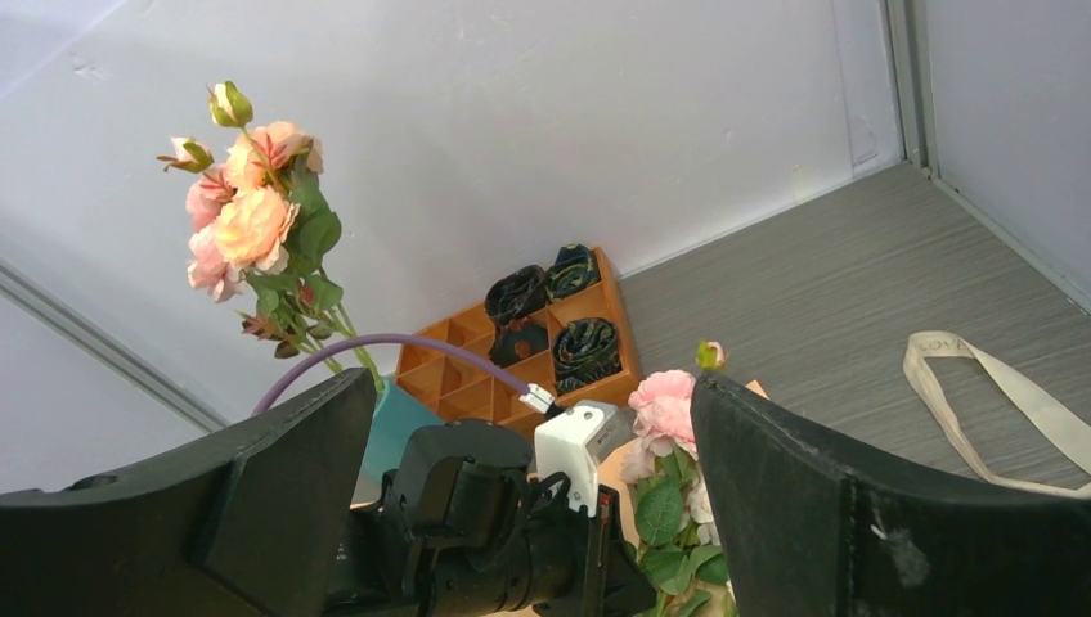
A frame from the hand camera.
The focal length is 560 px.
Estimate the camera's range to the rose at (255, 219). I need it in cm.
about 40.6 cm
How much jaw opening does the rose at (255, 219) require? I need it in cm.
about 5.4 cm
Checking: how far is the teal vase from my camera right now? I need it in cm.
about 48.6 cm
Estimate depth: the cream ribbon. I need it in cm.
about 40.3 cm
